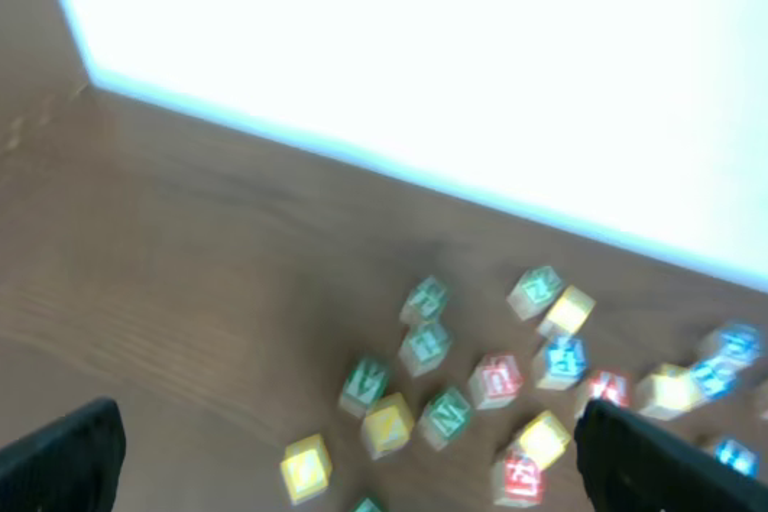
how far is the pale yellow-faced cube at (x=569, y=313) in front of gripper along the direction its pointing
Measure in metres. 0.329
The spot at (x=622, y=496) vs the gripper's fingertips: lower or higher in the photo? Lower.
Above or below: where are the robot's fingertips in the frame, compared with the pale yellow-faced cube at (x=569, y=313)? Below.
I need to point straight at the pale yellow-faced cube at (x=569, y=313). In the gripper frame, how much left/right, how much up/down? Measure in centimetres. right by 22.3, then down by 18.2
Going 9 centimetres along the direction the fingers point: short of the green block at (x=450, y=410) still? Yep.
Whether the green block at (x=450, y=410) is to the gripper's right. Yep.
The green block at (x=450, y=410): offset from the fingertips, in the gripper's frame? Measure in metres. right by 0.089, then down by 0.219, then forward by 0.234
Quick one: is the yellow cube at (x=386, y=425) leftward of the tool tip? Nope.
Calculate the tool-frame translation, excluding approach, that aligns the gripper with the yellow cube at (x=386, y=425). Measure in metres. right by 0.034, then down by 0.222
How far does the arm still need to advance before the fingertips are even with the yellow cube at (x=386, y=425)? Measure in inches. 8.6
